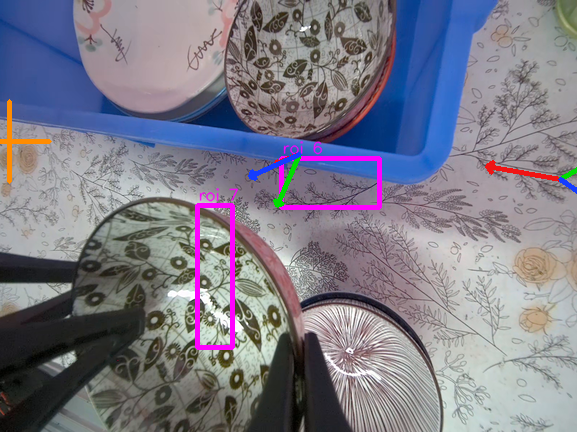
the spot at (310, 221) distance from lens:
0.232m
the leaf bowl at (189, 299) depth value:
0.152m
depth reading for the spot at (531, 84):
0.181m
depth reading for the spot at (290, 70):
0.200m
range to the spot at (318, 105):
0.191m
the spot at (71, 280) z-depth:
0.137m
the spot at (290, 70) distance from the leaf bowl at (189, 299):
0.179m
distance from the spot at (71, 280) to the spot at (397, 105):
0.252m
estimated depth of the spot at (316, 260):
0.231m
